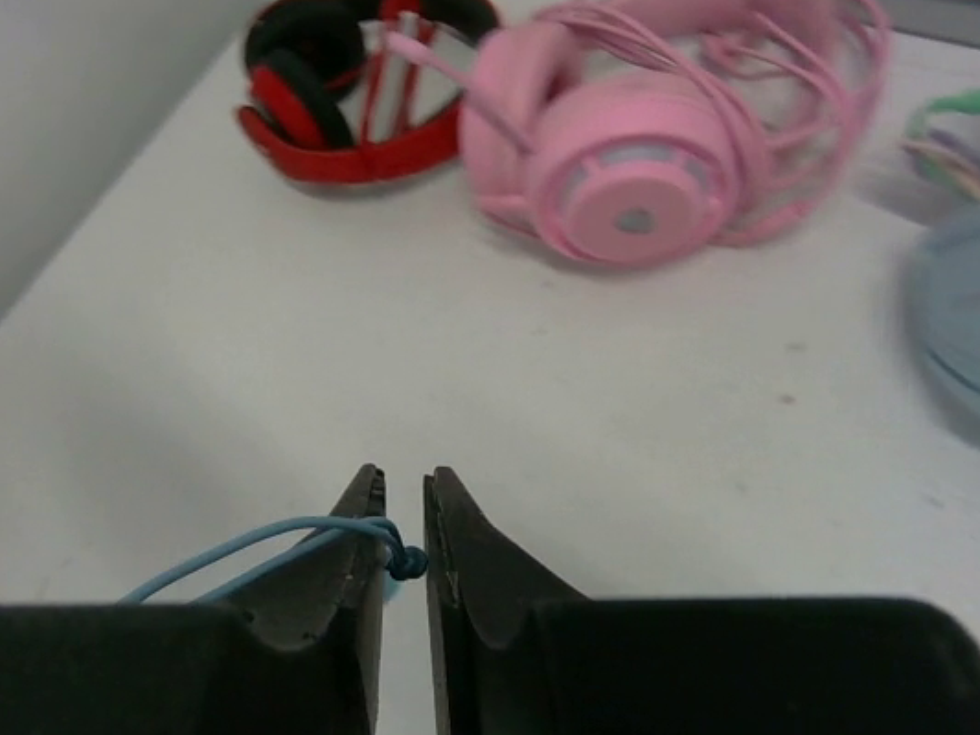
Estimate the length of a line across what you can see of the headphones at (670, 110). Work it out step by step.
Physical size ≈ 20.5 cm
Edge pixels: (465, 168), (888, 49)
Apparent size = √((888 − 465)² + (168 − 49)²) = 439 px
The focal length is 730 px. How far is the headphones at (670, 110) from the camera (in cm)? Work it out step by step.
Depth = focal length × physical size ÷ apparent size = 730 × 20.5 ÷ 439 = 34.1 cm
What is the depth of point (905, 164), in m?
0.352
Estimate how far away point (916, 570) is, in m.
0.286
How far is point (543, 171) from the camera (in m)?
0.333
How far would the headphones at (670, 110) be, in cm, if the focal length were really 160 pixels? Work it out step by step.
Depth = focal length × physical size ÷ apparent size = 160 × 20.5 ÷ 439 = 7.5 cm
